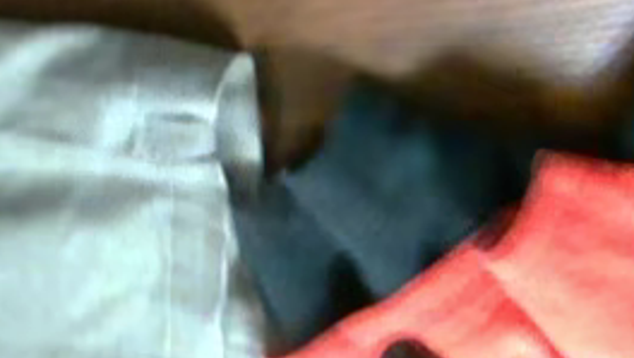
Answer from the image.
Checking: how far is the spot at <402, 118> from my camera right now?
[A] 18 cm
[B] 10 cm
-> A
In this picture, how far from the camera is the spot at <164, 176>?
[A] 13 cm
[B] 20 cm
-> B
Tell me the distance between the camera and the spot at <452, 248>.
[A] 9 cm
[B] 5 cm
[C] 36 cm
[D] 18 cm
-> D
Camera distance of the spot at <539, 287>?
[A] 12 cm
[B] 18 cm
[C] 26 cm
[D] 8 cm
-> B
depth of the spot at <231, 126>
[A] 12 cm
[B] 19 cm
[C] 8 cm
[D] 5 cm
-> B
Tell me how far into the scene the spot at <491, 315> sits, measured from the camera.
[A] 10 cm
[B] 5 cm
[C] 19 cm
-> C
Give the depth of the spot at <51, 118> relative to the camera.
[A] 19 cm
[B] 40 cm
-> A
